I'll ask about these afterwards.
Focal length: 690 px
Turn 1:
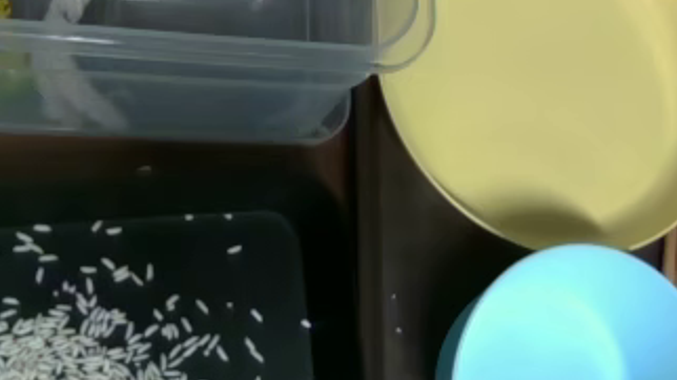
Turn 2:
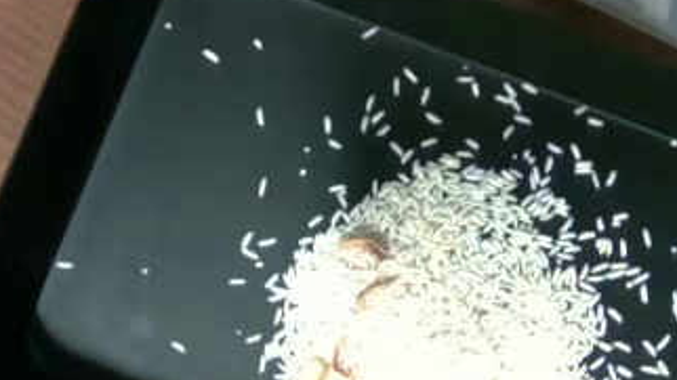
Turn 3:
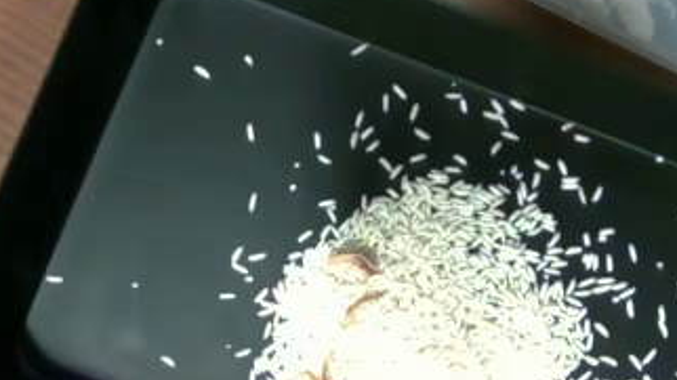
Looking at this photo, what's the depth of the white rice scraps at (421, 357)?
Approx. 252 millimetres
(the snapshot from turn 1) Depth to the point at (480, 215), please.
Approx. 316 millimetres
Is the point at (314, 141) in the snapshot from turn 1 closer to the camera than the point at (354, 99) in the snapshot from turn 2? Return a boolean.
False
